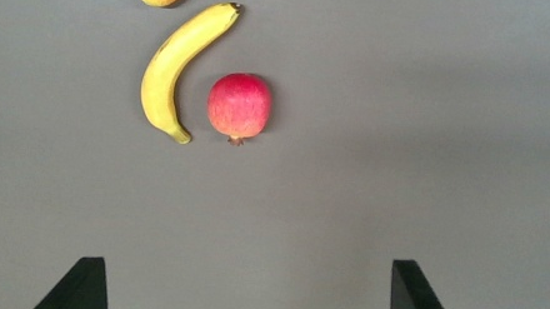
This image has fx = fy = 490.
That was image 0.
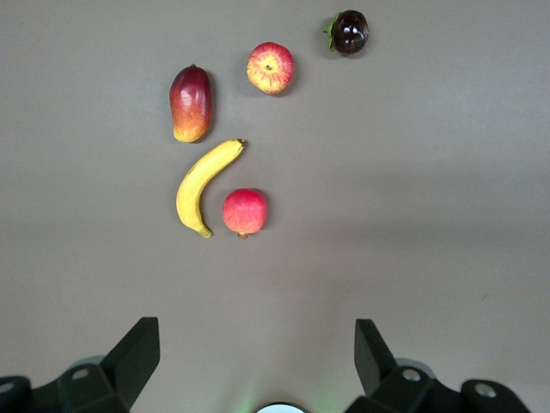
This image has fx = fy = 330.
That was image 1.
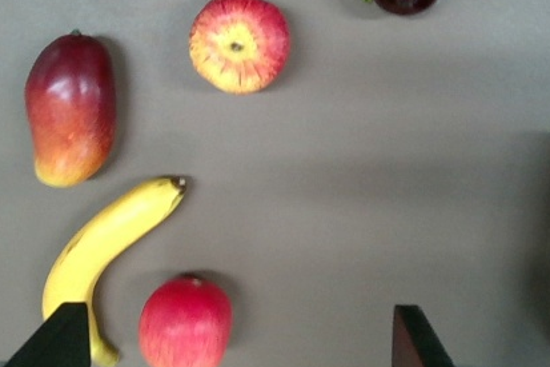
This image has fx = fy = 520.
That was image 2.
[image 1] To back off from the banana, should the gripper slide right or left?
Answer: Right
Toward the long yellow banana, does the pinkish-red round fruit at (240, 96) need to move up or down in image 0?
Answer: Up
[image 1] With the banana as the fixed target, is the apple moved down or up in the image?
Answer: Down
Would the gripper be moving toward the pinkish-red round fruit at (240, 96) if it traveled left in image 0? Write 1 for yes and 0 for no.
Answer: 1
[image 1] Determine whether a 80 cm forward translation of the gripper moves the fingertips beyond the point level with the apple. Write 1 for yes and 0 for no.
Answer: 1
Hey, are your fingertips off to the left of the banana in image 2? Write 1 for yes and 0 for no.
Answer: 0
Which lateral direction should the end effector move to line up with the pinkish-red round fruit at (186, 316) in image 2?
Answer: Left
